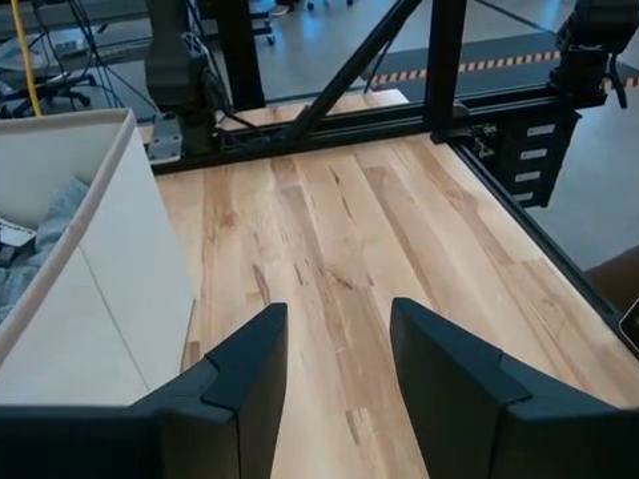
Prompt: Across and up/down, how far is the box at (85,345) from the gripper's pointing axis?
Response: 12.6 centimeters to the left and 7.0 centimeters down

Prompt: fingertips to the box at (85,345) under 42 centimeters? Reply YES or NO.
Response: YES

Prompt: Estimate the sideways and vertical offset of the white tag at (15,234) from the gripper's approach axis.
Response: 23.3 centimeters to the left and 4.9 centimeters down

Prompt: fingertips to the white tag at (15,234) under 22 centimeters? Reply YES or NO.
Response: NO

